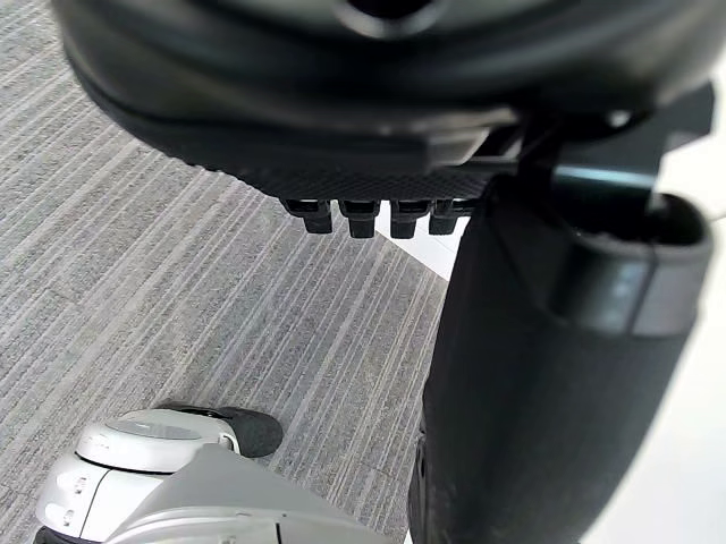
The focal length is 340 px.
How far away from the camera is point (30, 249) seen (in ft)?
1.606

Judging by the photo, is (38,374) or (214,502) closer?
(214,502)

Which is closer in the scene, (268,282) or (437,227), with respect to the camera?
(437,227)

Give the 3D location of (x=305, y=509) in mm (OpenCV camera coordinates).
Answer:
(-34, 107, 162)

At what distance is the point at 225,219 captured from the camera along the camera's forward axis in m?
0.623

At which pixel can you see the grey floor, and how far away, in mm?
(170,283), 558 mm

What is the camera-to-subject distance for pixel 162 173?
0.599 metres

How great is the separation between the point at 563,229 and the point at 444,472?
4.6 centimetres

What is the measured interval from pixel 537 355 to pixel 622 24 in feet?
0.131

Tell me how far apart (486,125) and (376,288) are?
667 millimetres

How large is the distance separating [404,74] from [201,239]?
0.638 meters

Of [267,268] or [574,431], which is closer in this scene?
[574,431]

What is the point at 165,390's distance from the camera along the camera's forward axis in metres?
0.516

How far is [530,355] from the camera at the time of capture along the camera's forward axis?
44 mm

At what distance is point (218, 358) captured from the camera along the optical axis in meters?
0.558

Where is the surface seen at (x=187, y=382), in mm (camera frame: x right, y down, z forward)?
(-299, 150, 531)

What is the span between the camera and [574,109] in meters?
0.046

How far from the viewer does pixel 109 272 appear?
0.526 m
